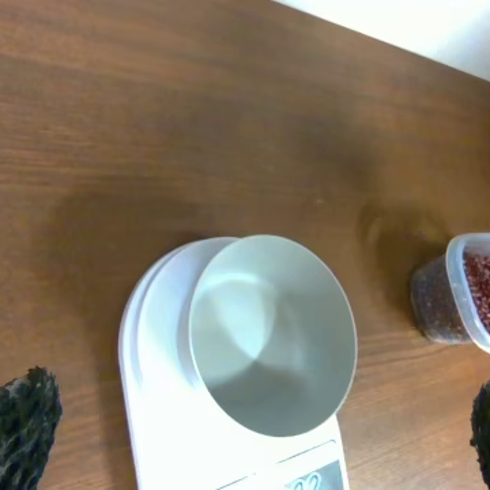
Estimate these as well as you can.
Still short of the white scale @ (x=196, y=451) after the jaws advance 3 inches straight ahead? Yes.
Which way is the white scale from the fingertips, left or right, and how far (inches)? Round it. Left: 2 inches.
